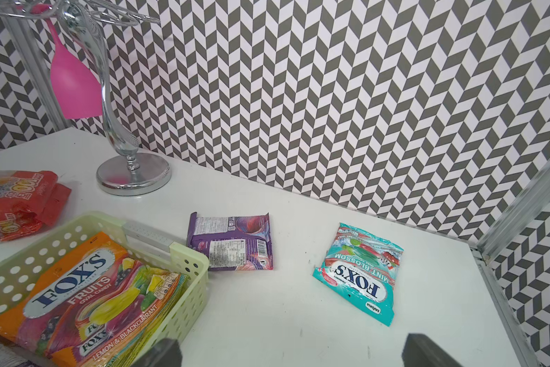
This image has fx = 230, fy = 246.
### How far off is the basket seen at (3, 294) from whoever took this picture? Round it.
11 inches

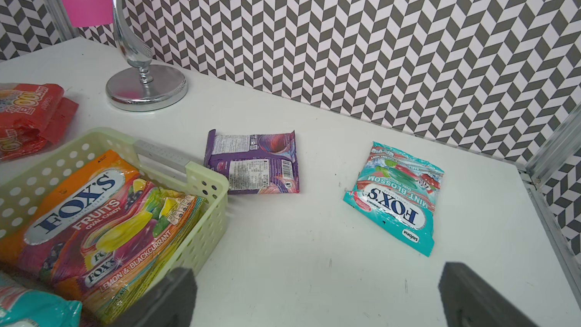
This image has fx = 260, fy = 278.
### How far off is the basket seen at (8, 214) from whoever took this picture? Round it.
11 inches

